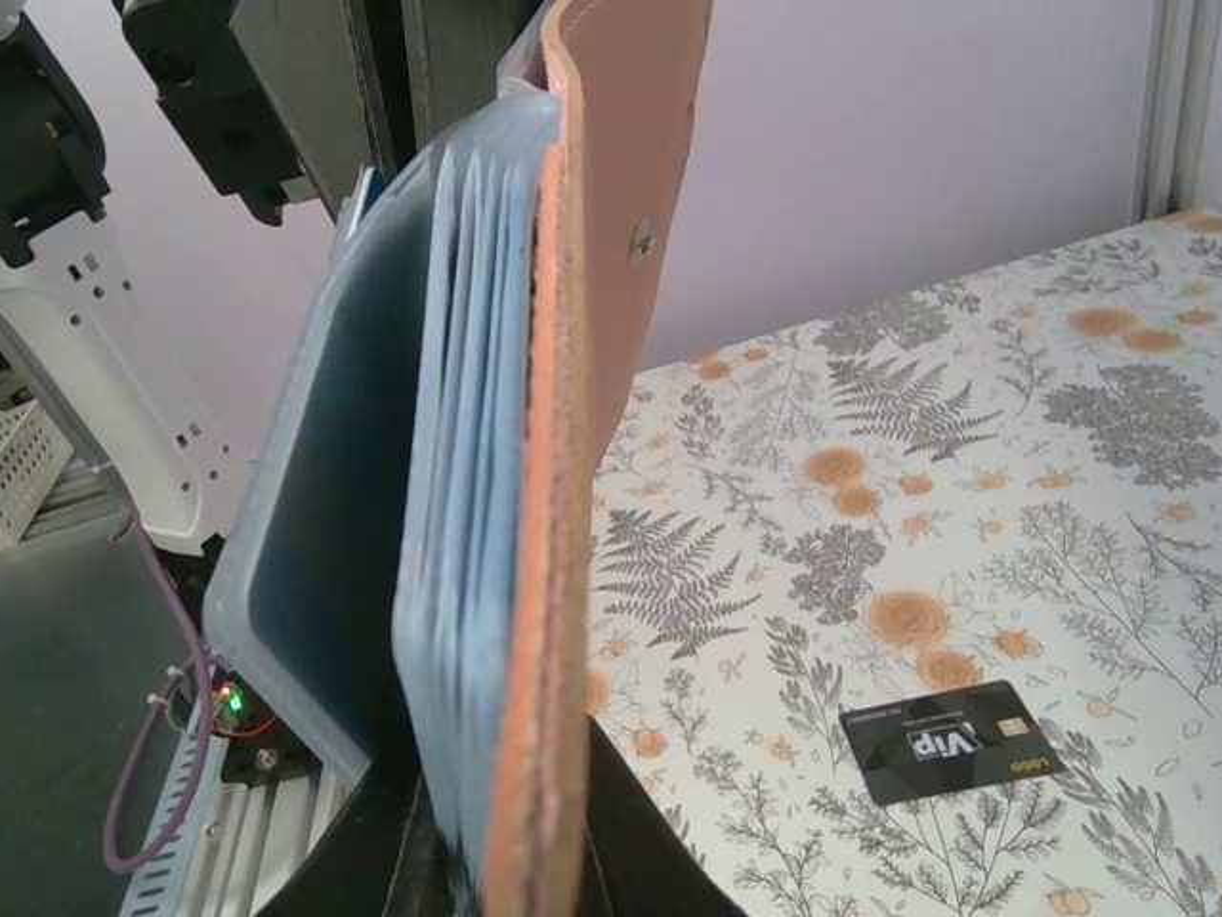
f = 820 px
<question>To pick up the black card, how wide is it across?
A. 34 millimeters
B. 49 millimeters</question>
<answer>B</answer>
<question>Compute the depth of the black card in camera coordinates.
A. 230 millimeters
B. 695 millimeters
C. 1207 millimeters
D. 400 millimeters</question>
<answer>D</answer>
<question>So how long's the black card?
A. 85 millimeters
B. 121 millimeters</question>
<answer>A</answer>
